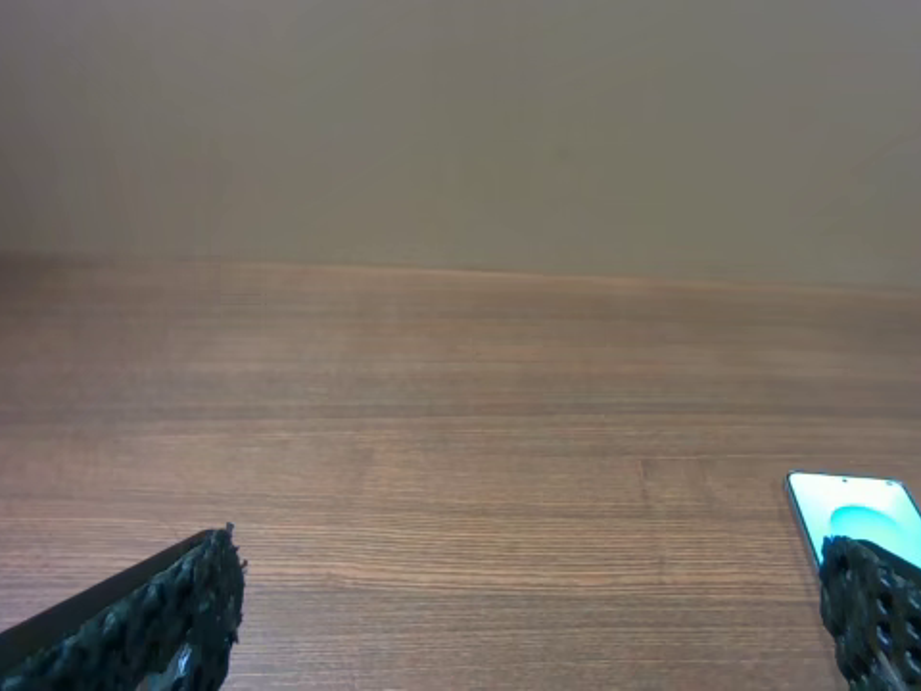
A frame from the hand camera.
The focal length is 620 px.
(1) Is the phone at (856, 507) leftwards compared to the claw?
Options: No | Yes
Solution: No
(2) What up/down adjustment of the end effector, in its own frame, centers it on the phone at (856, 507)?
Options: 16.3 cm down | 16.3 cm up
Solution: 16.3 cm down
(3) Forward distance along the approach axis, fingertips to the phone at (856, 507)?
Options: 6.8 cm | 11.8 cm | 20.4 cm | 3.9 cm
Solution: 20.4 cm
